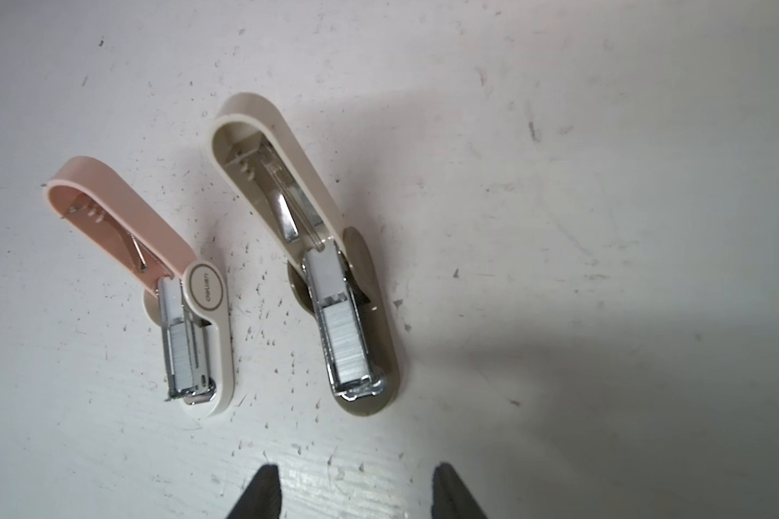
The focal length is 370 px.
What move in the plane normal to the approach direction makes the tool tip face the small pink stapler at (x=93, y=199) head-on? Reply in plain English.
Answer:
The sideways and vertical offset from the gripper's axis to the small pink stapler at (x=93, y=199) is 9.5 cm left and 4.9 cm up.
